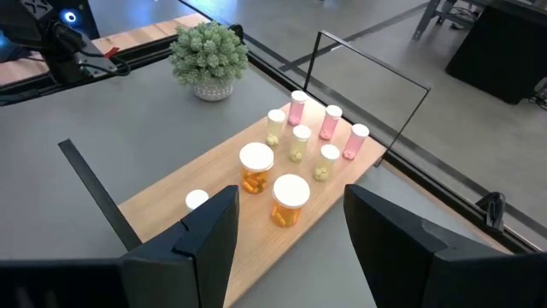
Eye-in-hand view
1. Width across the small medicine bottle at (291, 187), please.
Around 3.8 centimeters, I'd say.
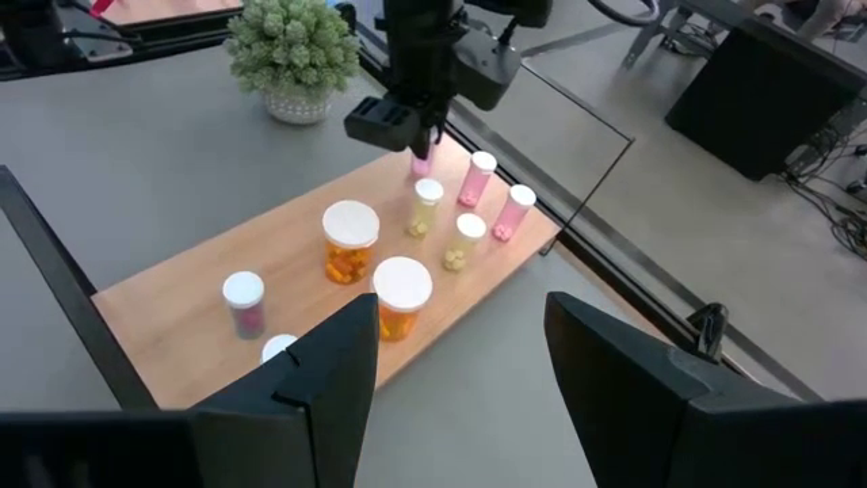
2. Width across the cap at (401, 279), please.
Around 4.4 centimeters, I'd say.
